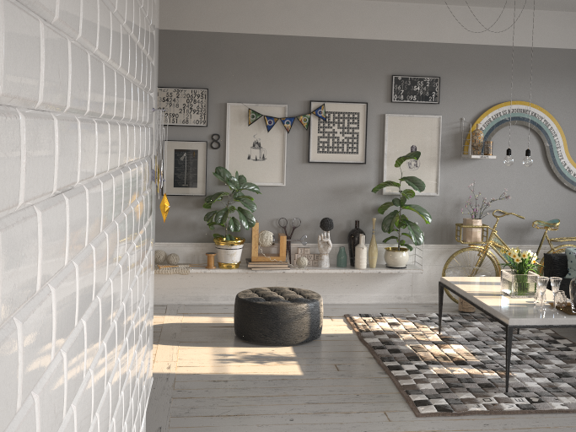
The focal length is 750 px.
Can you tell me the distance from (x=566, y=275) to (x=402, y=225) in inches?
62.2

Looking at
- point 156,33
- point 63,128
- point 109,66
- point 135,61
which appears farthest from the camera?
point 156,33

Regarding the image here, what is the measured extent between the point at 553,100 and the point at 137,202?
617 centimetres

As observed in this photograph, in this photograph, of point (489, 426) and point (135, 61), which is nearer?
point (135, 61)

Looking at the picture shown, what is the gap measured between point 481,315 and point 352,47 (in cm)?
285

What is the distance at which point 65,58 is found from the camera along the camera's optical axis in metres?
1.09

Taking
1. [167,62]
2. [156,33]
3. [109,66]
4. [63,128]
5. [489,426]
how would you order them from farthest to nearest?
[167,62], [489,426], [156,33], [109,66], [63,128]

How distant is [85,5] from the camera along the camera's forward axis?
4.11 ft

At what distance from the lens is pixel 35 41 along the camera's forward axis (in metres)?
0.90

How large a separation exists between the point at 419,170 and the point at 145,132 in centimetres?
517

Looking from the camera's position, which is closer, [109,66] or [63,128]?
[63,128]

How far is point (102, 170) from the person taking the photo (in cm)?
153

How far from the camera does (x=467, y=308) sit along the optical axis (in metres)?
7.13

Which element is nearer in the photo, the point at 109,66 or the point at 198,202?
the point at 109,66

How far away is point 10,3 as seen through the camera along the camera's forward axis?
0.79 m

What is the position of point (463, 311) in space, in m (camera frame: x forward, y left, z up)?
(7.15, -1.68, -0.91)

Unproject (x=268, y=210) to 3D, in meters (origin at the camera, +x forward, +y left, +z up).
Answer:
(7.32, 0.19, 0.06)

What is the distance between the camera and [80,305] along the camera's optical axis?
1300 millimetres

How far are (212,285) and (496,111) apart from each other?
3.32m

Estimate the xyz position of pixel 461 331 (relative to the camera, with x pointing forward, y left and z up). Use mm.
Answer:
(6416, -1490, -984)

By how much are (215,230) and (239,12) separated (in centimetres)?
212

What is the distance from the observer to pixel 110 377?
5.92 feet

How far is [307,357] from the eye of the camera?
566cm
